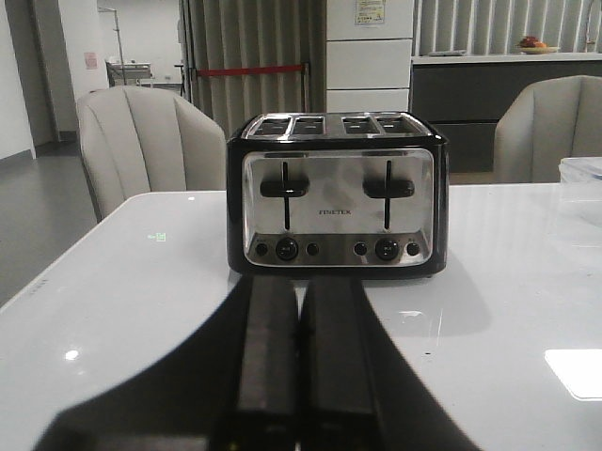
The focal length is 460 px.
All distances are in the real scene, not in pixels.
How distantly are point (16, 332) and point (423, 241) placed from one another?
1.468 ft

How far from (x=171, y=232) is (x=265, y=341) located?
0.679 metres

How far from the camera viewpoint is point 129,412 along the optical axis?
0.213ft

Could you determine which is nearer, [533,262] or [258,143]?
[258,143]

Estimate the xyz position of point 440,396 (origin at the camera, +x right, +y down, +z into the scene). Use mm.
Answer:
(112, 155, 375)

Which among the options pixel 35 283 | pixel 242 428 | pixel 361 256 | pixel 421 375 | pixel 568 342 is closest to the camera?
pixel 242 428

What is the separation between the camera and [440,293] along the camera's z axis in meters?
0.532

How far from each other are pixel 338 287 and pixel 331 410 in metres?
0.040

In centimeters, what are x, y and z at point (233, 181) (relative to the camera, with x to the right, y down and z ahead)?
(-7.8, -2.6, 52.8)

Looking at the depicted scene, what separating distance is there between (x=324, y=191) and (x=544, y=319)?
0.863 feet

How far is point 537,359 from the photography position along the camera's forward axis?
16.44 inches

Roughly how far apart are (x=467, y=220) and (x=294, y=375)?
2.386 ft

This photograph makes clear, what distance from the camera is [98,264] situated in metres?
0.633

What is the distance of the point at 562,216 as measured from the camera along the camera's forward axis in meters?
0.759

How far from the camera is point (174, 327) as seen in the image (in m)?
0.481

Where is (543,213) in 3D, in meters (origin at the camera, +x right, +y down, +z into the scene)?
(0.403, 0.015, 0.776)

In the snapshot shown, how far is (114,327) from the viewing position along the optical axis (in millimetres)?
484

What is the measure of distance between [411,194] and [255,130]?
0.215 metres

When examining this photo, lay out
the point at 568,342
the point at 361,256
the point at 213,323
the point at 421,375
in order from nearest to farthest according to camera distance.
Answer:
the point at 213,323 → the point at 421,375 → the point at 568,342 → the point at 361,256

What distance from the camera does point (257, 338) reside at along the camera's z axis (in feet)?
0.292

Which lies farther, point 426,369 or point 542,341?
point 542,341

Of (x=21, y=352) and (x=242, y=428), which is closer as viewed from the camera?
(x=242, y=428)

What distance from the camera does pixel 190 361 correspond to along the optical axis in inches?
3.14
